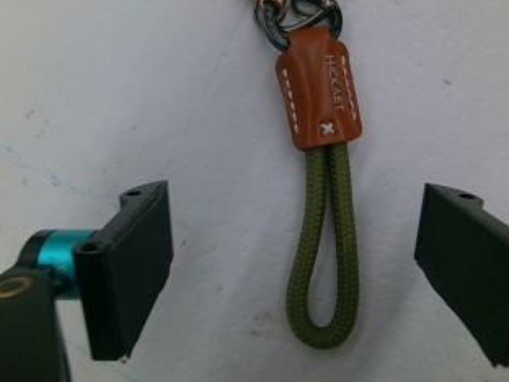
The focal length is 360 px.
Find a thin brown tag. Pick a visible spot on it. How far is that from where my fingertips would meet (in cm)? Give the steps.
Where the fingertips would meet: at (289, 209), depth ~ 11.4 cm
Thin brown tag: at (314, 66), depth ~ 11.2 cm
Forward = object depth - fingertip depth = 11.2 - 11.4 = -0.2 cm
Right of the fingertips ~ 0.8 cm
Down from the fingertips ~ -4.5 cm
Distance = sqrt(forward**2 + right**2 + down**2) = sqrt((-0.2)**2 + 0.8**2 + (-4.5)**2) = 4.6 cm
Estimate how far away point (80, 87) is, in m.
0.137
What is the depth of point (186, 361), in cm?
13.1
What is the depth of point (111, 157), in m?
0.135
